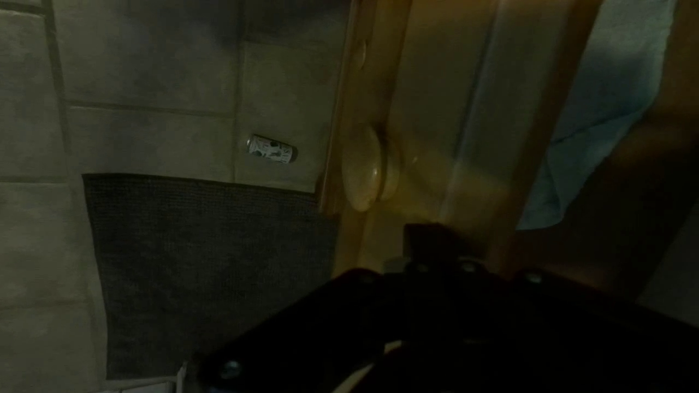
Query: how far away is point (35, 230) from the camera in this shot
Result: about 83.9 centimetres
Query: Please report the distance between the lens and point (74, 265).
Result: about 90.3 centimetres
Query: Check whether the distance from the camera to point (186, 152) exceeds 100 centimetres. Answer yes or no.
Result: no
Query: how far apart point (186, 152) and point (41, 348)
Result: about 62.6 centimetres
